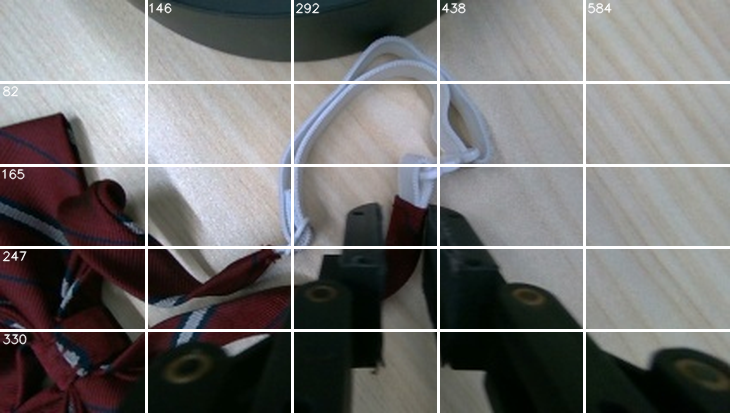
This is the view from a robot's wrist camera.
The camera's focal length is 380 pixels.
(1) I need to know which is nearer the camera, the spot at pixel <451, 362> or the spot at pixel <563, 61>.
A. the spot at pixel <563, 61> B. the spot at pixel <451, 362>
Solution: B
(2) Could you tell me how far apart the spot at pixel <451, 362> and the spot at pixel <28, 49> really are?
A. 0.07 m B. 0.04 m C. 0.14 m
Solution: C
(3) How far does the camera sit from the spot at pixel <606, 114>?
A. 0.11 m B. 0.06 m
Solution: A
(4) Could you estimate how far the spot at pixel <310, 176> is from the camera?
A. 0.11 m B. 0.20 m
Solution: A
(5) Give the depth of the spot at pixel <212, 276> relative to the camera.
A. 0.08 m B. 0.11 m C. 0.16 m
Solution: B
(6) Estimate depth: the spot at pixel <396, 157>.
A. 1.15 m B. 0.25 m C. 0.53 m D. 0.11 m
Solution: D
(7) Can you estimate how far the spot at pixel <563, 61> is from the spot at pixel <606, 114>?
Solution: 0.02 m
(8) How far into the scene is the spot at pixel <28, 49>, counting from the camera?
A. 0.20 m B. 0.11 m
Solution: B
